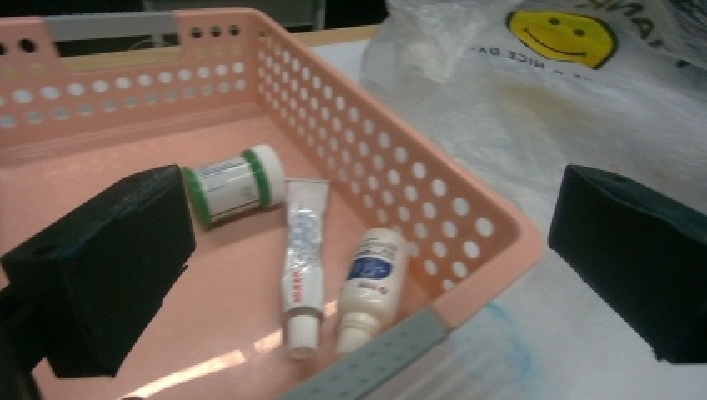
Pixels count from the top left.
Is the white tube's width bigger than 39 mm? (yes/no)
no
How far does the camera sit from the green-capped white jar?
212 mm
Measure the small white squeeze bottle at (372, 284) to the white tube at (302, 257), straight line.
45 mm
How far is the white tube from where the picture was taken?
200 mm
